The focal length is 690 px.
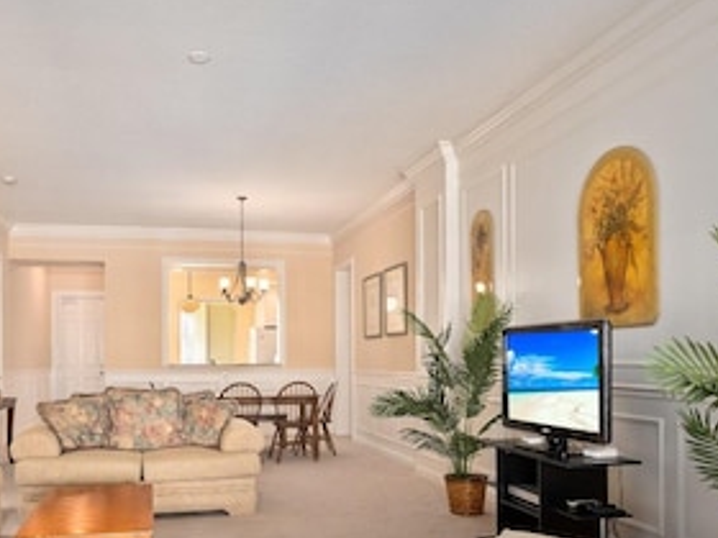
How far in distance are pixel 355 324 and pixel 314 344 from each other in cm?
88

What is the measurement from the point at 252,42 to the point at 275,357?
6.05m

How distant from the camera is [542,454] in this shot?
357 centimetres

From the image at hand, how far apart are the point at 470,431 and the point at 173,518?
2.42 metres

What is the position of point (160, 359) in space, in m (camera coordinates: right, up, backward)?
(-2.61, -1.21, -8.65)

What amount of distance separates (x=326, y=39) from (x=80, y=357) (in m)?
7.07

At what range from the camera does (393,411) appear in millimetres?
4810

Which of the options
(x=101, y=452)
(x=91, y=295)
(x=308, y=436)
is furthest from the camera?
(x=91, y=295)

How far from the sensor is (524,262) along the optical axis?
4.82 m

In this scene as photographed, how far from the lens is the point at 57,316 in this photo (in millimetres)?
9369

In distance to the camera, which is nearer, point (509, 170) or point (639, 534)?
point (639, 534)

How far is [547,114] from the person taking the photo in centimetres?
462

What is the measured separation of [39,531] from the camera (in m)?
2.71

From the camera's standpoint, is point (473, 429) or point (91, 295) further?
point (91, 295)

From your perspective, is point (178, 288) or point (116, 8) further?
point (178, 288)

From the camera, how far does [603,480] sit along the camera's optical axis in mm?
3564

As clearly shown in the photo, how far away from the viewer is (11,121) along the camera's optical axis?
195 inches

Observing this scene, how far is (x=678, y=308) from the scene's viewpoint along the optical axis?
3.52 metres

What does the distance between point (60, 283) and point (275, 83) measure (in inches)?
249

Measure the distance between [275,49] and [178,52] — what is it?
54 cm

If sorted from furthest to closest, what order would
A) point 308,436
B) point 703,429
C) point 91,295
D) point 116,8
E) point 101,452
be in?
point 91,295 → point 308,436 → point 101,452 → point 116,8 → point 703,429

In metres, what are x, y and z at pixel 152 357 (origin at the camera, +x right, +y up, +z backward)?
(-2.71, -1.18, -8.64)

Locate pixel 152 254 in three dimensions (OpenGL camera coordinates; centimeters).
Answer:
(-270, 14, -879)
